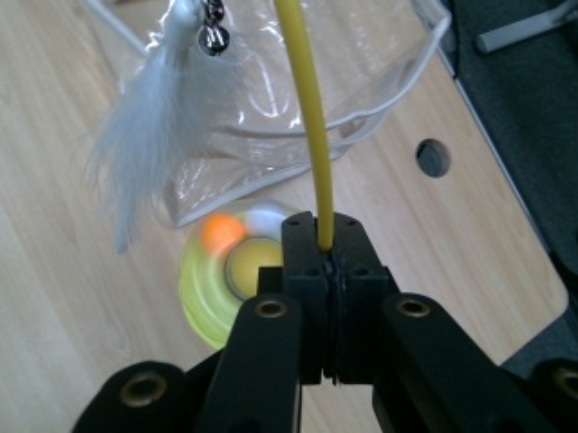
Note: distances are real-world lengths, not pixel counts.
**Question:** What's the distance between the spot at pixel x=318, y=349 and the spot at pixel x=522, y=73?
**Answer:** Around 66.0 inches.

**Question:** Estimate the camera's range to the spot at pixel x=163, y=248.
**Answer:** 14.9 inches or so.

**Question:** In terms of depth, which comes first from the camera: the spot at pixel x=326, y=388 or the spot at pixel x=522, y=73?
**Answer:** The spot at pixel x=326, y=388 is closer to the camera.

